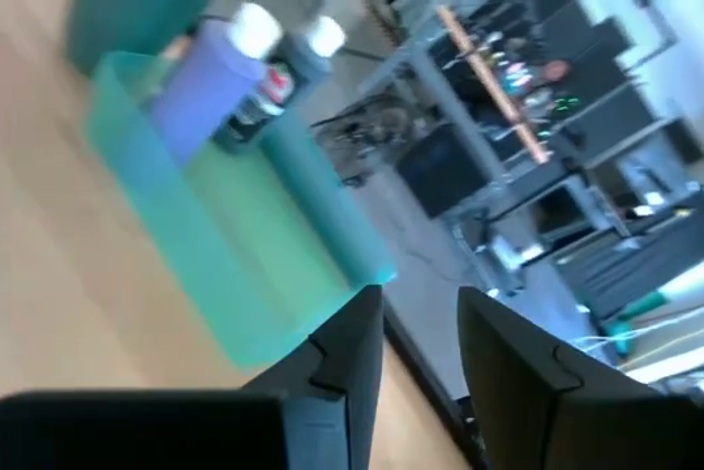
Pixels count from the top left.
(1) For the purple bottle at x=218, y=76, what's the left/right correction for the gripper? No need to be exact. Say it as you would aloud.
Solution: twelve centimetres to the left
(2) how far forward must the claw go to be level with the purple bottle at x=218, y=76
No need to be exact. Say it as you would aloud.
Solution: twenty centimetres
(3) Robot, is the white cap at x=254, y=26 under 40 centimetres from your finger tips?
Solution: yep
